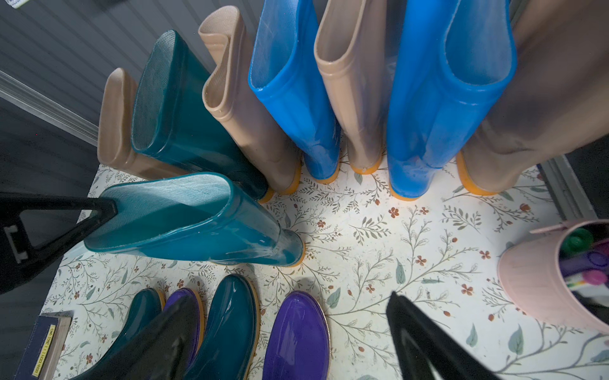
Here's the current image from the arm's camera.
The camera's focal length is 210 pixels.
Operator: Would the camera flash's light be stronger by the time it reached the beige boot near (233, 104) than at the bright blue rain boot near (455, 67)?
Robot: no
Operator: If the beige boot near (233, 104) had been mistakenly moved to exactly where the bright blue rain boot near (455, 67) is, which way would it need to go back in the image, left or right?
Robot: left
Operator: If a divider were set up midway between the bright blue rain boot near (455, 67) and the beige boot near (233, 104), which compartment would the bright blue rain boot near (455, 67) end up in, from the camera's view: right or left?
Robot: right
